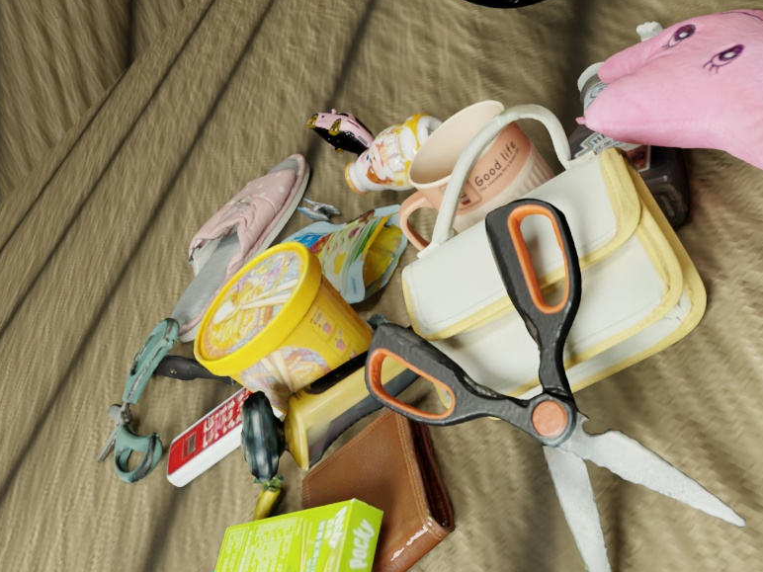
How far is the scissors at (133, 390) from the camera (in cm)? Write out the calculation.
Opposite edges: (165, 318), (129, 482)
Physical span across the view ≈ 16.9 cm
Apparent span = sqrt((165 - 129)^2 + (482 - 318)^2) = 168 px
Focal length ≈ 910 px
Distance = focal length * physical span / apparent span = 910 * 16.9 / 168 = 91.5 cm
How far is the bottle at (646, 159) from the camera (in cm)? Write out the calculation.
Opposite edges: (577, 84), (691, 208)
Physical span across the view ≈ 12.3 cm
Apparent span = sqrt((691 - 577)^2 + (208 - 84)^2) = 168 px
Distance = focal length * physical span / apparent span = 910 * 12.3 / 168 = 66.6 cm
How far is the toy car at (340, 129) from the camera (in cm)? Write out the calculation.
Opposite edges: (317, 113), (365, 151)
Physical span across the view ≈ 6.9 cm
Apparent span = sqrt((365 - 317)^2 + (151 - 113)^2) = 61 px
Distance = focal length * physical span / apparent span = 910 * 6.9 / 61 = 102.9 cm
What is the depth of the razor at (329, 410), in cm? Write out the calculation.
Opposite edges: (241, 443), (417, 378)
Physical span across the view ≈ 13.3 cm
Apparent span = sqrt((417 - 241)^2 + (443 - 378)^2) = 188 px
Distance = focal length * physical span / apparent span = 910 * 13.3 / 188 = 64.4 cm
